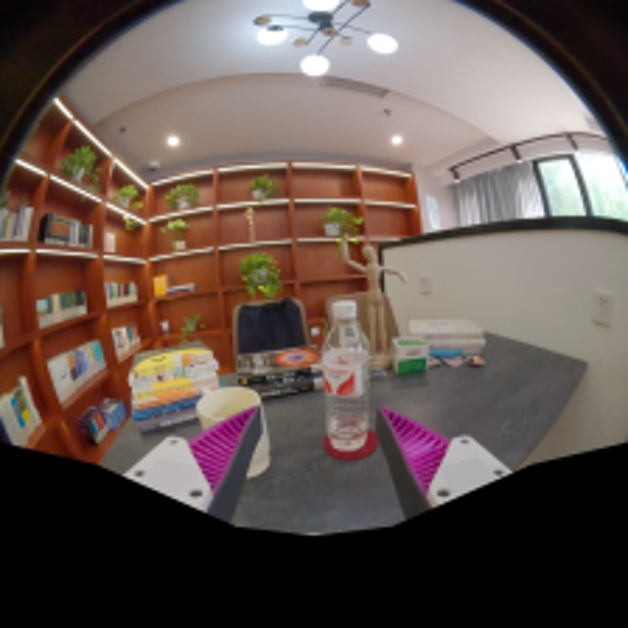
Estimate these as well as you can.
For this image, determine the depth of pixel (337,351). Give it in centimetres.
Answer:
30.2
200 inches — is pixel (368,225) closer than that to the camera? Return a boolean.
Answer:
True
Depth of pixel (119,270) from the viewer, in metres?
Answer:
1.827
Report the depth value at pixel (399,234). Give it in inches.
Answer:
109.8
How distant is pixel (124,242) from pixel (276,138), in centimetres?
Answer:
189.3
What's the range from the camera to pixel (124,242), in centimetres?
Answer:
191.5
